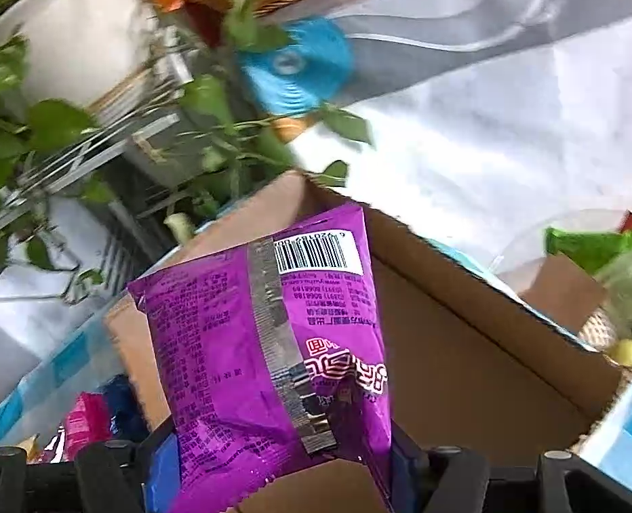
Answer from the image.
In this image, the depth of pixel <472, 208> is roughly 58.9 centimeters.
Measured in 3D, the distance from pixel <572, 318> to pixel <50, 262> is 60.7 centimeters.
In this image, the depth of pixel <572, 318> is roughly 44.7 centimeters.
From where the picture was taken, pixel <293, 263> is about 13.0 centimeters away.
